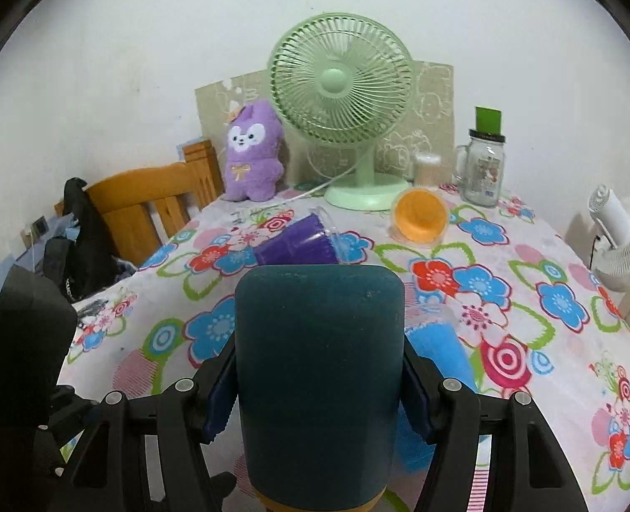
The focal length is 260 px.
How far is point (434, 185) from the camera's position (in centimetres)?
47.3

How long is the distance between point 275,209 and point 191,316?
0.271 meters

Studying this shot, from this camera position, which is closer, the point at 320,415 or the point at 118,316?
the point at 320,415

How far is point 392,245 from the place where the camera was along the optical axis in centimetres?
32.1

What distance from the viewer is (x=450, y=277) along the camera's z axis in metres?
0.254

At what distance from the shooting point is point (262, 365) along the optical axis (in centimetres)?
7.9

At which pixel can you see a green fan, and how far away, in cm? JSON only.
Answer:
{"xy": [341, 104], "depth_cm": 30.6}

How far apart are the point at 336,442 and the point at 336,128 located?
364 millimetres

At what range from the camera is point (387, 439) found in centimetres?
7.3

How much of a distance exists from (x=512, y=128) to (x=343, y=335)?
0.657m

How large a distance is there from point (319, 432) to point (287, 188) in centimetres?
54.6

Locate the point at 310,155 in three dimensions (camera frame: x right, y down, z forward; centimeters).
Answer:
(-1.0, -22.9, 55.7)

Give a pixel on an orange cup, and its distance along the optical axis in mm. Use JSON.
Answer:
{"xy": [421, 216], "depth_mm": 343}

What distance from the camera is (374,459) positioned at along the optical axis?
0.070 m

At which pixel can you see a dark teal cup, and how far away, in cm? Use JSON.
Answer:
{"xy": [316, 375], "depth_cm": 7.6}

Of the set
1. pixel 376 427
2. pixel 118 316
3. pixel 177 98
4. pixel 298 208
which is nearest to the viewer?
pixel 376 427

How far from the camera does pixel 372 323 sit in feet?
0.253

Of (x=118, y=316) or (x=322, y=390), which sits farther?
(x=118, y=316)

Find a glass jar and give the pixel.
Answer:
(483,166)

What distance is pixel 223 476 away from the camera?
99mm

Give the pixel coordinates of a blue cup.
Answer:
[440,358]

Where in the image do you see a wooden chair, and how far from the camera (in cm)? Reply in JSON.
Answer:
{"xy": [140, 188], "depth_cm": 62.5}

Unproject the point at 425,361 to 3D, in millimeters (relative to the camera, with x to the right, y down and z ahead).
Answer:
(41, 39, 84)
